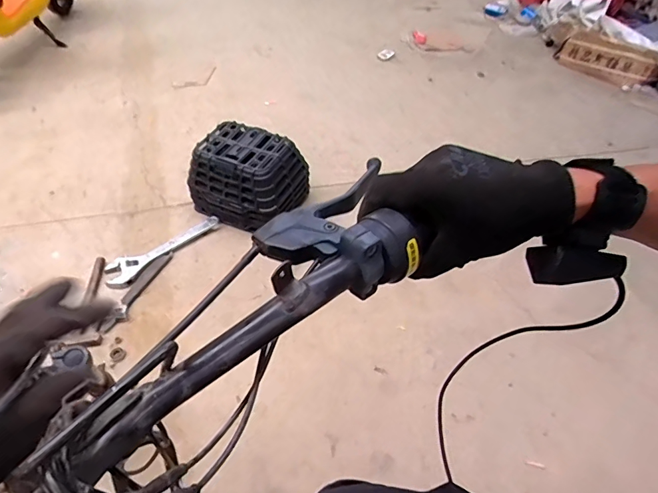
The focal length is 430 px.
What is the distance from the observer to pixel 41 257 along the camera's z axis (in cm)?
121.1

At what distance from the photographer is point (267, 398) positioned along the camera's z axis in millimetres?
953

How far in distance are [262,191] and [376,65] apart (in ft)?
4.876

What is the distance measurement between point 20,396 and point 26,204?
1.400 meters

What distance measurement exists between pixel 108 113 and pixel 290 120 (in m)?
0.756

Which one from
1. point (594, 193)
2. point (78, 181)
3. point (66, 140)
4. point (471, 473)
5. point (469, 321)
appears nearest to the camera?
point (594, 193)

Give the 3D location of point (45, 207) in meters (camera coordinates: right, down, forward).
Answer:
(-0.904, -0.124, 1.380)

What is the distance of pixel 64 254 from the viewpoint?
1223mm

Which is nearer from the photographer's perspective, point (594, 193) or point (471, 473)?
point (594, 193)

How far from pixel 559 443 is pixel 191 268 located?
100.3 centimetres

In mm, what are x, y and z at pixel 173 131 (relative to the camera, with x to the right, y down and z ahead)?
(-635, -473, 1772)

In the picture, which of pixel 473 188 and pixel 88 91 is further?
pixel 88 91

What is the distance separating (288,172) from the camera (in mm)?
1271

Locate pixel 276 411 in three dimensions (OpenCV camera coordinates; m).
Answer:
(-0.114, 0.359, 0.940)

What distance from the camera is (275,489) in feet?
2.701

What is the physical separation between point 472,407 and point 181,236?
909 millimetres

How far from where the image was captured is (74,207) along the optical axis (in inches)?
54.43

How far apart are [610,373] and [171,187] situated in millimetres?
1366

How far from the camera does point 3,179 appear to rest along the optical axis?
1493 millimetres

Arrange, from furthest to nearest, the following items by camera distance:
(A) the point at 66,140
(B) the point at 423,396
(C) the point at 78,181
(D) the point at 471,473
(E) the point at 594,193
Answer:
1. (A) the point at 66,140
2. (C) the point at 78,181
3. (B) the point at 423,396
4. (D) the point at 471,473
5. (E) the point at 594,193

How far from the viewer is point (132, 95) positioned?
194.9cm

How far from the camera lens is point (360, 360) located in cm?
102.1
